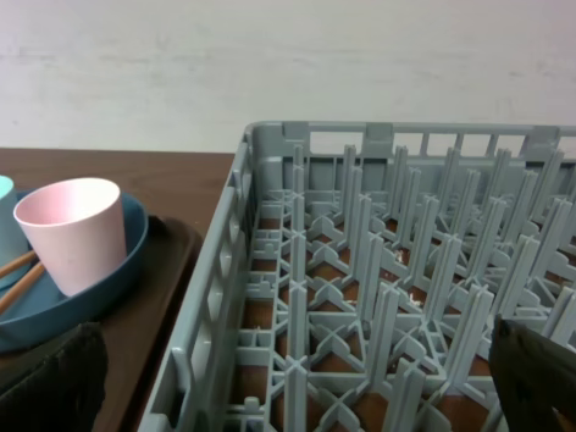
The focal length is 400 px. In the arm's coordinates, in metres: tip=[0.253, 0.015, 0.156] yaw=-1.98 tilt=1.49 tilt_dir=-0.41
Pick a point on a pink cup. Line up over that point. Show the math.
Pink cup: pixel (64, 201)
Spot straight below the gripper: below the image
Offset right in the image ≈ -0.191 m
Offset up in the image ≈ 0.226 m
Image right, in the arm's axes = (cos(yaw), sin(yaw)) = (cos(-1.98), sin(-1.98)) = (-0.398, -0.917)
Image up, in the arm's axes = (-sin(yaw), cos(yaw)) = (0.917, -0.398)
Move = offset right × image right + offset up × image up = -0.191 × (-0.398, -0.917) + 0.226 × (0.917, -0.398) = (0.283, 0.085) m
Target = tip + move = (0.253, 0.015) + (0.283, 0.085) = (0.536, 0.100) m
Length of the move = √(0.283² + 0.085²) = 0.295 m
Lined up already (within 0.02 m)? 0.295 ≥ 0.02, so no
